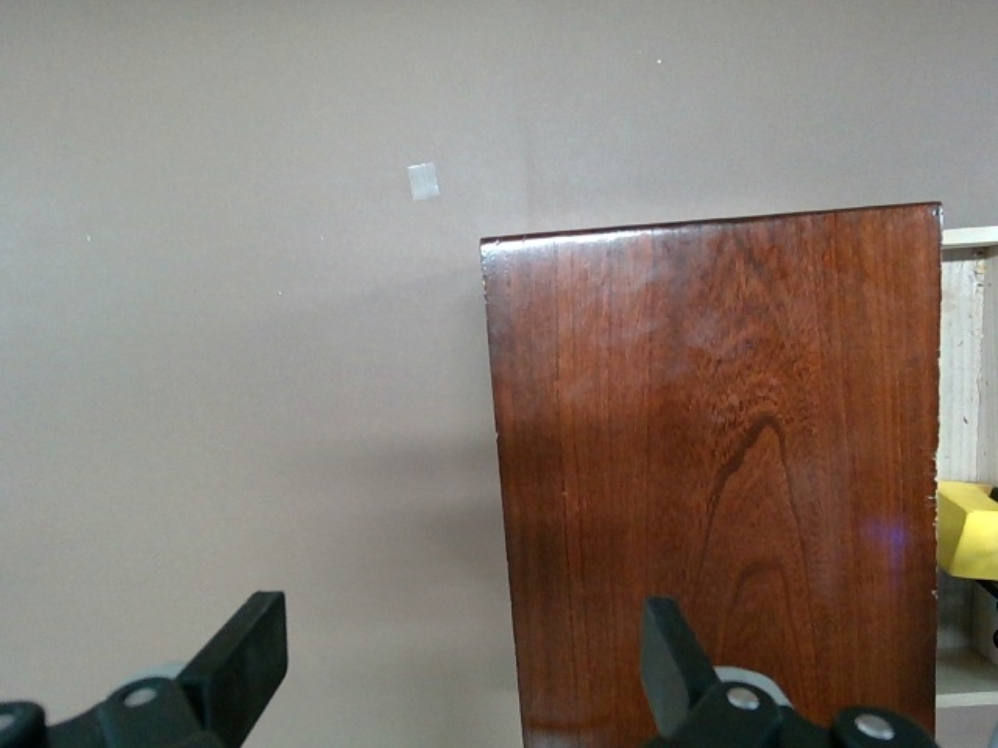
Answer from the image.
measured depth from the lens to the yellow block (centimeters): 39.2
